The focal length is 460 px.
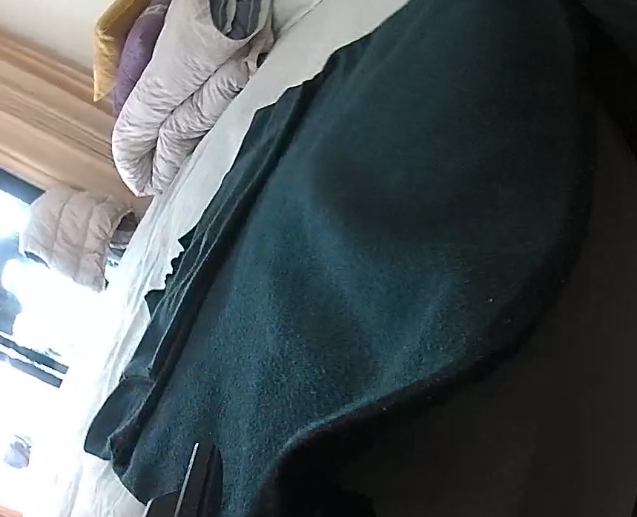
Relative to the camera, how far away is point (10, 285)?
2.699m

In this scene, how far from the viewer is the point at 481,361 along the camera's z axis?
0.424ft

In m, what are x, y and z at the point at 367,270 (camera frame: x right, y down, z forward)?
(0.022, 0.005, 0.204)

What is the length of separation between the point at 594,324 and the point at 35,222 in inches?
101.17

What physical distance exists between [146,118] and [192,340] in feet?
4.080

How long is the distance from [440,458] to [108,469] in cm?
40.3

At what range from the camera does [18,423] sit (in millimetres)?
3051

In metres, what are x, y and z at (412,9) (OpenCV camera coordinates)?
(0.089, -0.225, 0.361)

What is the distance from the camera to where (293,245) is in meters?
0.286

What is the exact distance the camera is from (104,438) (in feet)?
1.442

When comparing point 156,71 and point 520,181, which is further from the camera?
point 156,71

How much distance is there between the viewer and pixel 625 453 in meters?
0.092

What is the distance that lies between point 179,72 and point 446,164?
1.219 metres

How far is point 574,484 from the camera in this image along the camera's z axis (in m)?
0.098

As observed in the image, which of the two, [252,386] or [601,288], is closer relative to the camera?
[601,288]

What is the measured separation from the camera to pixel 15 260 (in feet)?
9.020

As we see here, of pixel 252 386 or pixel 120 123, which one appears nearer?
pixel 252 386
